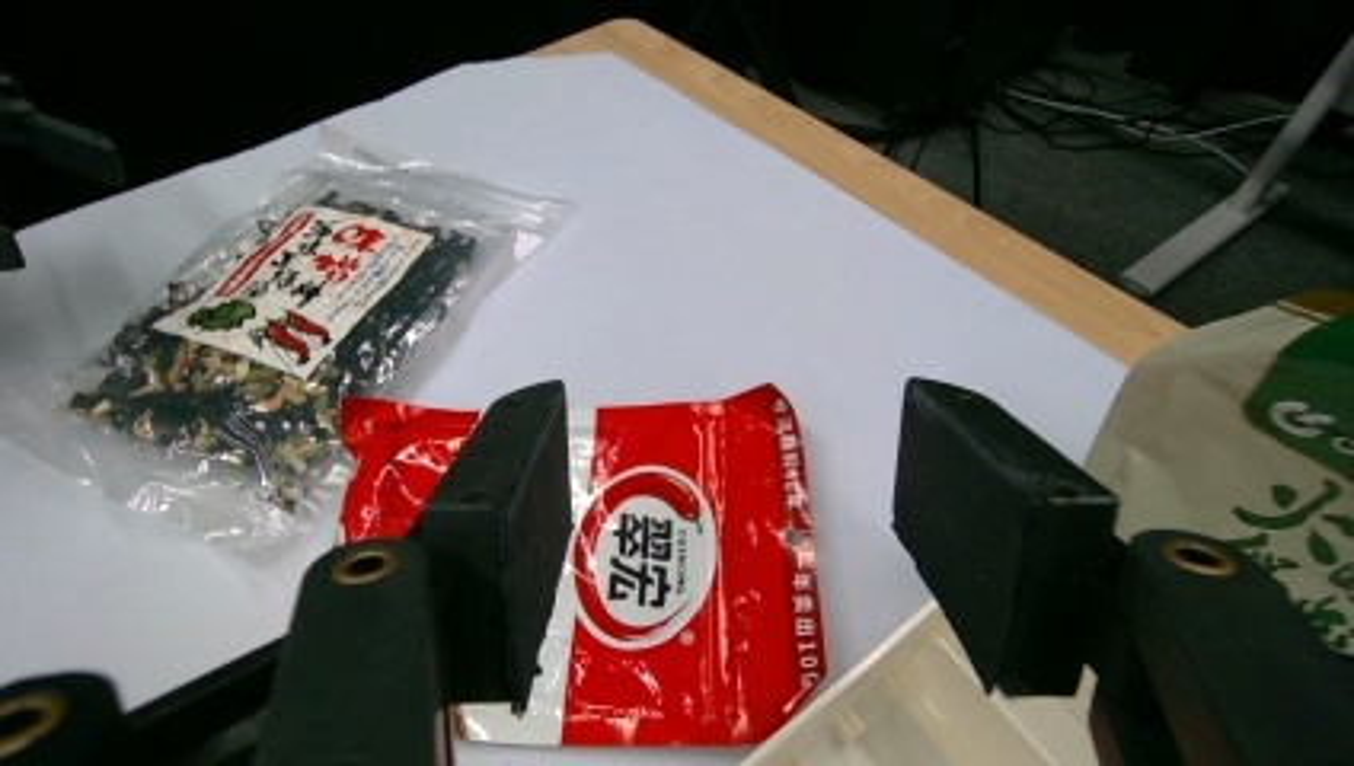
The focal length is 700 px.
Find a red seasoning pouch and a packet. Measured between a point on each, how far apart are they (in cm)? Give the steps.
Red seasoning pouch: pixel (684, 662), depth ≈ 27.0 cm
Packet: pixel (336, 282), depth ≈ 39.2 cm
Offset in the image plane ≈ 25.6 cm
Depth offset = 39.2 - 27.0 = 12.2 cm
Straight-line distance = √(offset in the image plane² + depth offset²) = √(25.6² + 12.2²) = 28.4 cm
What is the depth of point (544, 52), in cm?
60.9
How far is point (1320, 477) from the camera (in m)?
0.182
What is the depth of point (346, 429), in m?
0.333
